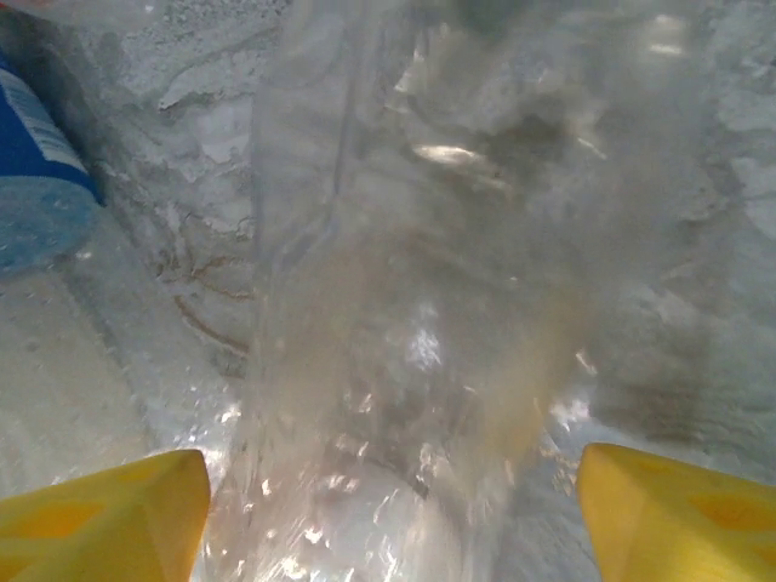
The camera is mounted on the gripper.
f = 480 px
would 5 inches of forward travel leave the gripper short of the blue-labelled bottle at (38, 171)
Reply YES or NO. NO
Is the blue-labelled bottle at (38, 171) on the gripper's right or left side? Left, no doubt.
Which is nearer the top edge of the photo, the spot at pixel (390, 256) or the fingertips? The spot at pixel (390, 256) is closer to the top edge than the fingertips.
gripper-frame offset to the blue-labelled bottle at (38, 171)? Move the gripper 3.8 inches to the left, 1.8 inches up and 2.4 inches forward.
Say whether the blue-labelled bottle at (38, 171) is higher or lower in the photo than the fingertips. The blue-labelled bottle at (38, 171) is higher in the photo.
